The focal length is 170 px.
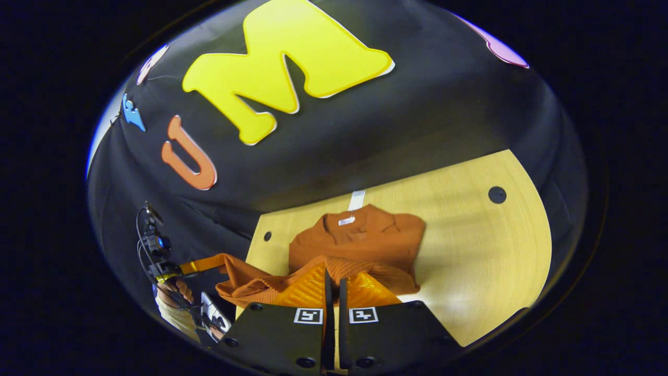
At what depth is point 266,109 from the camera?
0.256 m

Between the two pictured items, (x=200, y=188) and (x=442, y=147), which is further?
(x=200, y=188)

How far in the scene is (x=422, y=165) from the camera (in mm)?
409

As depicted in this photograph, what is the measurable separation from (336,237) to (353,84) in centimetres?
44.2

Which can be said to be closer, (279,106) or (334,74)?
(334,74)

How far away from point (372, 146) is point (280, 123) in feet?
0.635

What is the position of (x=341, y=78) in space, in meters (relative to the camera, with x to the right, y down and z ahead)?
(0.010, -0.196, 0.199)

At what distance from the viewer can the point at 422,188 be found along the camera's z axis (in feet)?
1.431

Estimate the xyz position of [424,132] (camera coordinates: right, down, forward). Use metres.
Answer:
(0.183, -0.138, 0.290)

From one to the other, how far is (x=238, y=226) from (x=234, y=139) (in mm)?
759

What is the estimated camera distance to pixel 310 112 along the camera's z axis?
0.262 meters

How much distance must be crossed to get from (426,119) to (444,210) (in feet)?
0.840

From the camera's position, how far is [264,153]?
36.0 centimetres

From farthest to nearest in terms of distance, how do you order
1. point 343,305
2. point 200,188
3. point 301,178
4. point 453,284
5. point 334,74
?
1. point 200,188
2. point 301,178
3. point 453,284
4. point 334,74
5. point 343,305

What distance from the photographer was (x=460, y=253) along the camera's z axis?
0.273m

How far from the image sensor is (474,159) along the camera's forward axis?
0.373 m

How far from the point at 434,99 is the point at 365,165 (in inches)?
9.55

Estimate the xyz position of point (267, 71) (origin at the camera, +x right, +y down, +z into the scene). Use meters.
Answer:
(-0.110, -0.224, 0.189)

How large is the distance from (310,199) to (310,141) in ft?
1.064

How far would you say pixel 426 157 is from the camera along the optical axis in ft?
1.224

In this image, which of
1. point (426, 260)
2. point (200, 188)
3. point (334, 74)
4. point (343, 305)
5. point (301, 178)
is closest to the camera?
point (343, 305)

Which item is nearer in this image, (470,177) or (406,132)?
(406,132)

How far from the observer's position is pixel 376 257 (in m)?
0.373
